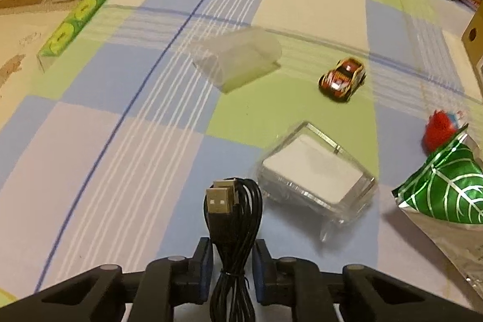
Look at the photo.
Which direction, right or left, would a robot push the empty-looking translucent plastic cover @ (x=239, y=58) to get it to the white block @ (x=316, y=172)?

right

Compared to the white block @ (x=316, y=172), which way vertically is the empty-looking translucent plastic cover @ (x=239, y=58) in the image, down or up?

up

